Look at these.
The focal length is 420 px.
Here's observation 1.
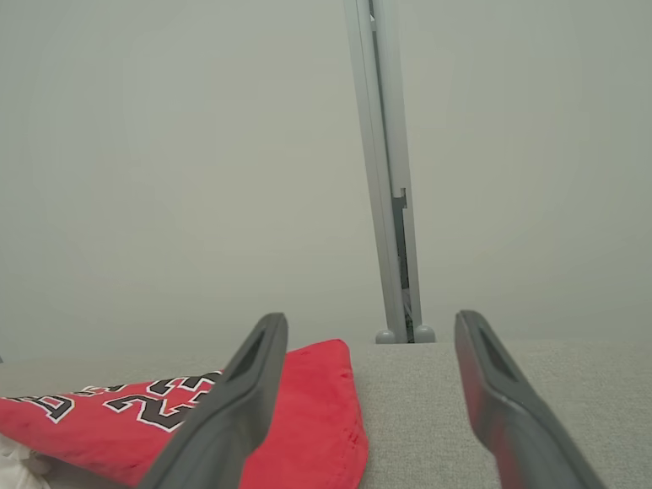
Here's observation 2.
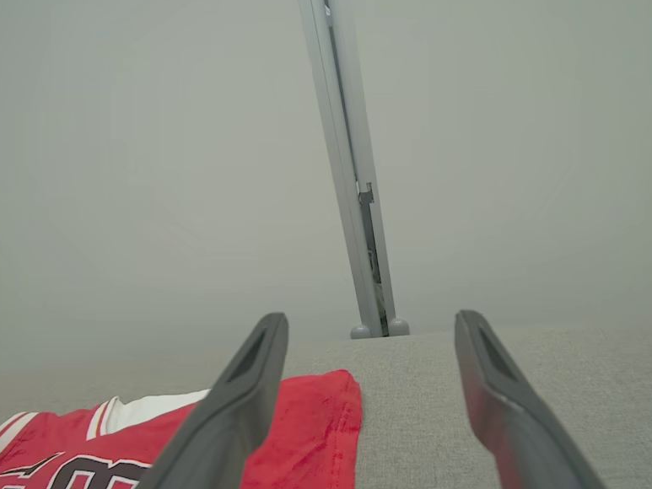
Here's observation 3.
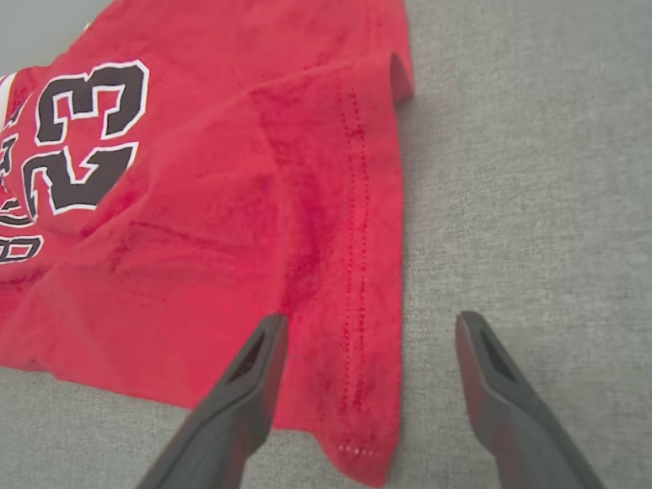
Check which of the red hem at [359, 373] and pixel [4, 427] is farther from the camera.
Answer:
pixel [4, 427]
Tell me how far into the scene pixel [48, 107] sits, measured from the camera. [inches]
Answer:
roughly 9.7 inches
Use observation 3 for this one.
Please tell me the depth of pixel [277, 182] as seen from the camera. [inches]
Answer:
roughly 5.8 inches
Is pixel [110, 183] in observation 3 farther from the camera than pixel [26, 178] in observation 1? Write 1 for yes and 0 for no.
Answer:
0
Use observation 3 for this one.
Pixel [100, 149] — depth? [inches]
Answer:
roughly 8.5 inches
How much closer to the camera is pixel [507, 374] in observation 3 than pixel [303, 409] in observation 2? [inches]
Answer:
8.8 inches
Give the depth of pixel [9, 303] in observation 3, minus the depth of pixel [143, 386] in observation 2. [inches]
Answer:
-8.9 inches
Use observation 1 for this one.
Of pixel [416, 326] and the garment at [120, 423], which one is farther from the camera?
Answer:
pixel [416, 326]
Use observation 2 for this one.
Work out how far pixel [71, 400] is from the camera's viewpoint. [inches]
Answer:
roughly 18.8 inches
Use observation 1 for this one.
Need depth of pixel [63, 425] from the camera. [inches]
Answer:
roughly 11.5 inches
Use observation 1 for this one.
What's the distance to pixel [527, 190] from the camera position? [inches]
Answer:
roughly 26.2 inches
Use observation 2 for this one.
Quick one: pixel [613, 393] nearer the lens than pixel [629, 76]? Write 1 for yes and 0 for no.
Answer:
1
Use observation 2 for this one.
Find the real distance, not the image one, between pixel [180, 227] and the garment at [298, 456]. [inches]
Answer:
roughly 23.8 inches
